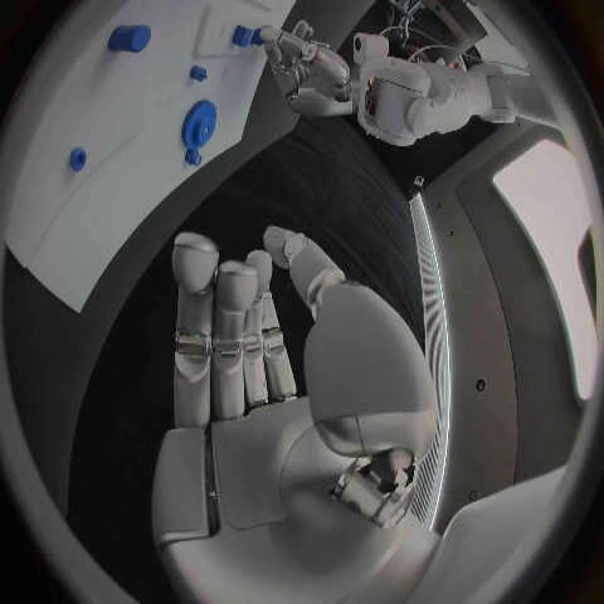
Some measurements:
Estimate depth: the point at [186, 166].
0.20 m

In this picture, how far from the camera is the point at [424, 239]?
2.30 m

Depth of the point at [317, 188] from the viewer?
1.27 m

closer to camera: the point at [415, 237] or the point at [198, 164]?
The point at [198, 164]

camera to the point at [430, 347] distance pls
1.61 m

What's the distance from my viewpoint to the point at [410, 298]?
1.63 m

How much distance lies between the point at [198, 164] and the point at [186, 166], point to point?
0.03 m

